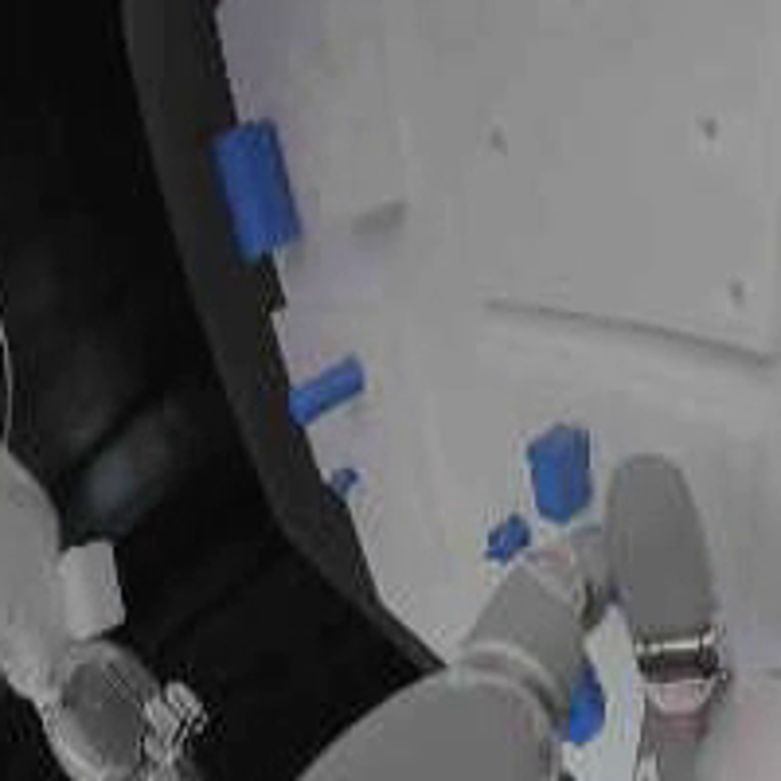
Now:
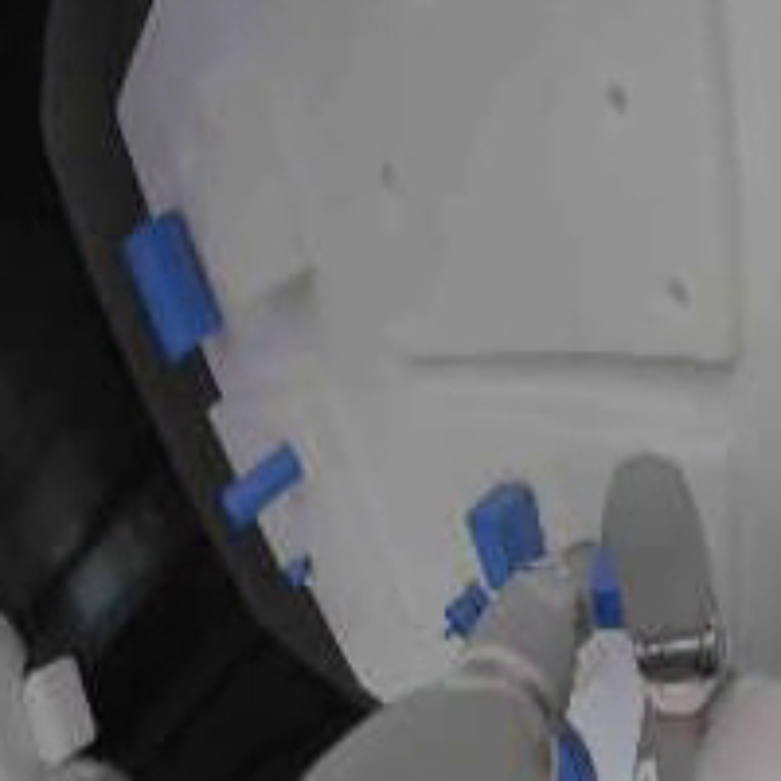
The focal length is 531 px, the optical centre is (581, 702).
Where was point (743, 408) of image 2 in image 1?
[778, 397]
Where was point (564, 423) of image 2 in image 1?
[625, 382]
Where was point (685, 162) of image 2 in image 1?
[756, 190]
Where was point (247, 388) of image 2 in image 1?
[319, 301]
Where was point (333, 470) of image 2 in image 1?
[394, 392]
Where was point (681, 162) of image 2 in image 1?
[753, 190]
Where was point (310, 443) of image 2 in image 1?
[375, 362]
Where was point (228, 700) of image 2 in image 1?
[237, 608]
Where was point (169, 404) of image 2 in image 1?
[224, 303]
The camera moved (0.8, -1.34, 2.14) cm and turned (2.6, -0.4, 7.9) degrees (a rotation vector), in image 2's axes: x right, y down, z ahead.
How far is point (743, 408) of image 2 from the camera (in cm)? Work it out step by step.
Same point in image 1: (778, 397)
Lens distortion: too large to triangulate
Depth ≈ 10.3 cm
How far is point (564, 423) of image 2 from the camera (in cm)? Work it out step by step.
Same point in image 1: (625, 382)
Lens distortion: too large to triangulate
Depth ≈ 12.7 cm
